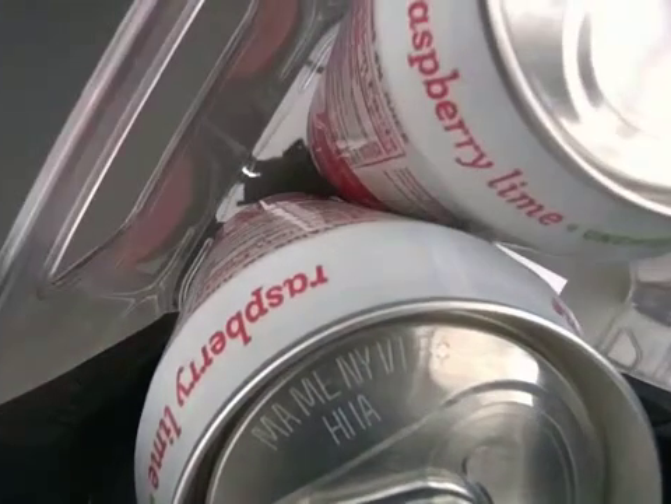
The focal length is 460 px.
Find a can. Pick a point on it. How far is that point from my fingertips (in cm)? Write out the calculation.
Where the fingertips would meet: pixel (339, 336), depth ≈ 11.0 cm
Can: pixel (375, 354), depth ≈ 5.5 cm
Ahead = object depth - fingertip depth = 5.5 - 11.0 = -5.5 cm
Right of the fingertips ≈ -0.1 cm
Down from the fingertips ≈ -0.7 cm
Distance = sqrt(ahead^2 + right^2 + down^2) = sqrt((-5.5)^2 + (-0.1)^2 + (-0.7)^2) = 5.5 cm
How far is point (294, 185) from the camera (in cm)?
15.3
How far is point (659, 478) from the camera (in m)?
0.058
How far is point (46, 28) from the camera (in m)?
0.146
